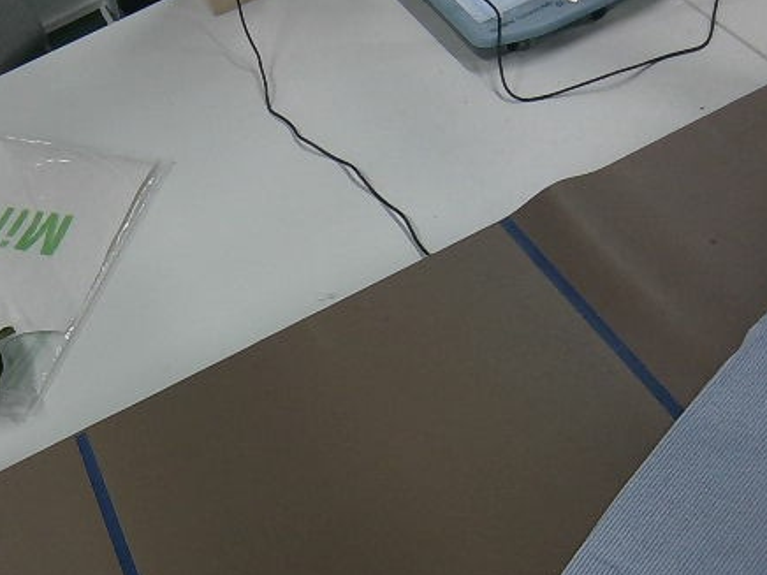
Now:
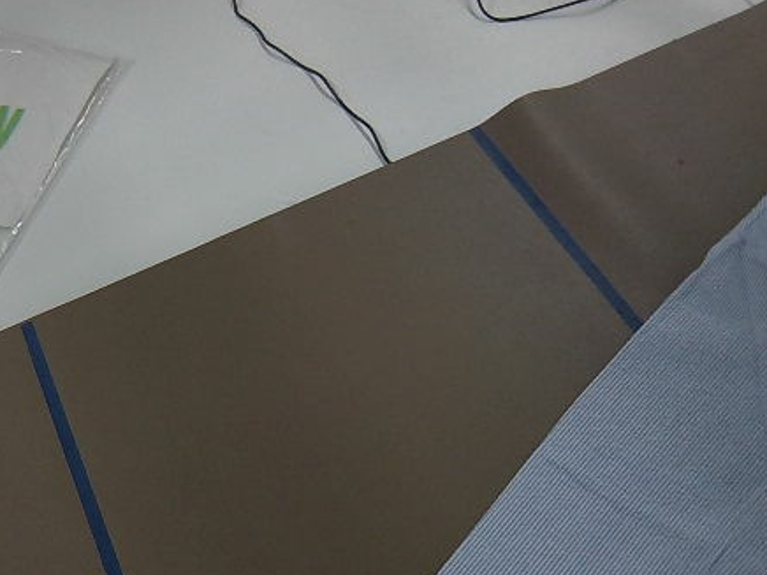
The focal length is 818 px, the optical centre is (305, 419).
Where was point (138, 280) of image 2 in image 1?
[184, 386]
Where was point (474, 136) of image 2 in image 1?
[505, 227]
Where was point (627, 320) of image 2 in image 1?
[666, 407]
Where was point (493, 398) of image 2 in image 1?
[535, 493]
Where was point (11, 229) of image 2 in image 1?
[64, 333]
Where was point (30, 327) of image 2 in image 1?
[84, 439]
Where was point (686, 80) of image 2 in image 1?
[714, 158]
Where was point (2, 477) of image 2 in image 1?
out of view
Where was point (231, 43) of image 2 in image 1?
[265, 139]
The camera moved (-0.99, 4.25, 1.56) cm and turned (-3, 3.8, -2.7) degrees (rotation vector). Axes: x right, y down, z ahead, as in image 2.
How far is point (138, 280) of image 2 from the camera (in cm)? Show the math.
Match in image 1: (184, 386)
Lens distortion: small
Corrected for the turn = (184, 386) rotated by (3, -3.8, 2.7) degrees = (130, 335)
Shift in y = 335 − 280 = 55 px
Pixels from centre = 335 − 419 = -84 px
Depth = (focal length × move down − pixels from centre × move ahead) / shift = (818 × 4.25 − (-84) × 1.56) / 55 = (3476.5 − (-131.04)) / 55 = 3607.54 / 55 = 65.6 cm
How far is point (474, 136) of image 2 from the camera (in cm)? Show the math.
Match in image 1: (505, 227)
Lens distortion: small
Corrected for the turn = (505, 227) rotated by (3, -3.8, 2.7) degrees = (460, 193)
Shift in y = 193 − 136 = 57 px
Pixels from centre = 193 − 419 = -226 px
Depth = (focal length × move down − pixels from centre × move ahead) / shift = (818 × 4.25 − (-226) × 1.56) / 57 = (3476.5 − (-352.56)) / 57 = 3829.06 / 57 = 67.2 cm
